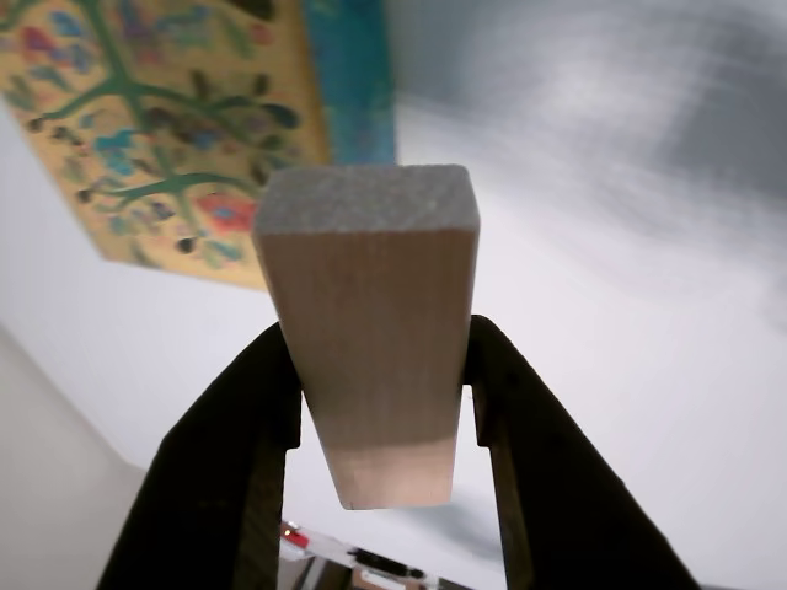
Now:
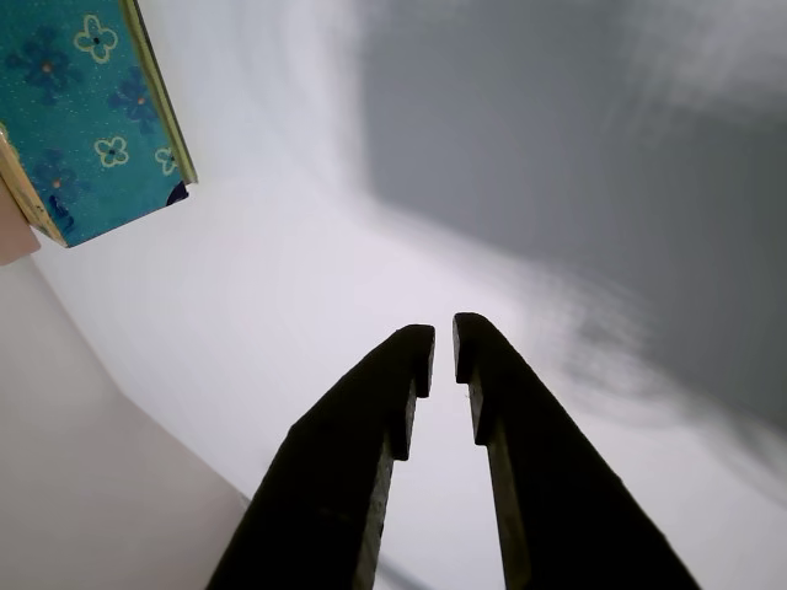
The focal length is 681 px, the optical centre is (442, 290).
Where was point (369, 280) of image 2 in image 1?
[656, 287]
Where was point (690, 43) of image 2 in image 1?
out of view
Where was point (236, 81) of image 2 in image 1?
[531, 100]
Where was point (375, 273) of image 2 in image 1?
[666, 280]
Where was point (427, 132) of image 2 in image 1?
[751, 165]
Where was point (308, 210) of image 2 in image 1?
[601, 227]
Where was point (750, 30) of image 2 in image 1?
out of view
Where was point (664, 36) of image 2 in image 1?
out of view
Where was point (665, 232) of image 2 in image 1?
out of view
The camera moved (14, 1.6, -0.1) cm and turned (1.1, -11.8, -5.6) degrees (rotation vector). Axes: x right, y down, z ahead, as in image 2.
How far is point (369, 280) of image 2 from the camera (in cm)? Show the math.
In image 1: (656, 287)
Lens distortion: too large to triangulate
Depth by eye ≈ 20.6 cm
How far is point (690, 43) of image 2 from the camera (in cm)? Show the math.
In image 1: out of view, so can't triangulate
Depth by eye ≈ 12.2 cm
